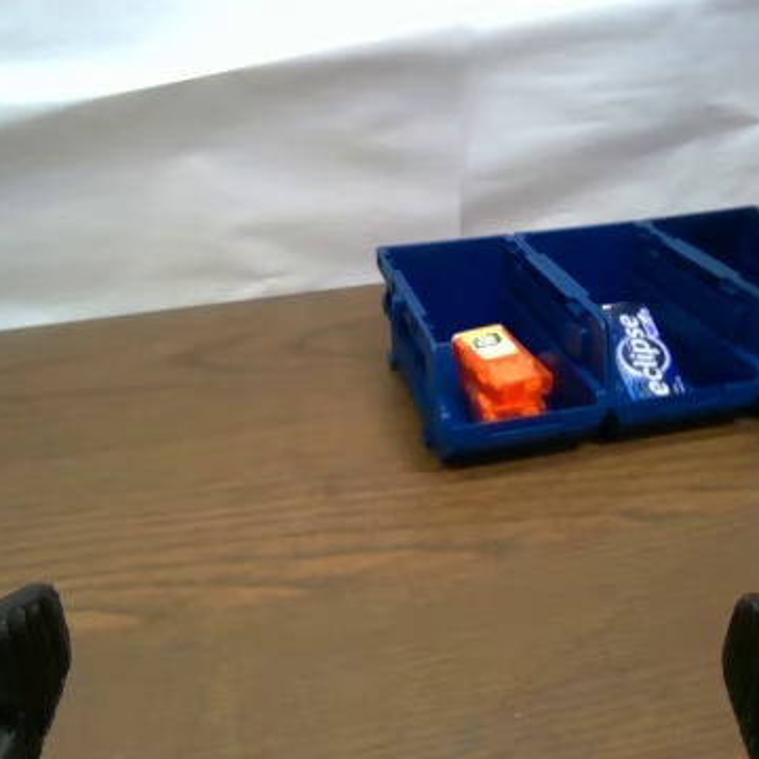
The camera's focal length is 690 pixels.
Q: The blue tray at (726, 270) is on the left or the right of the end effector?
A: Right
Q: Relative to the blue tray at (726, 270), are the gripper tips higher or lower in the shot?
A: Lower
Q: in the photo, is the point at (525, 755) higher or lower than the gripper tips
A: Lower
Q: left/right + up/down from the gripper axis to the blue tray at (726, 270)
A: 18.8 cm right; 5.1 cm down
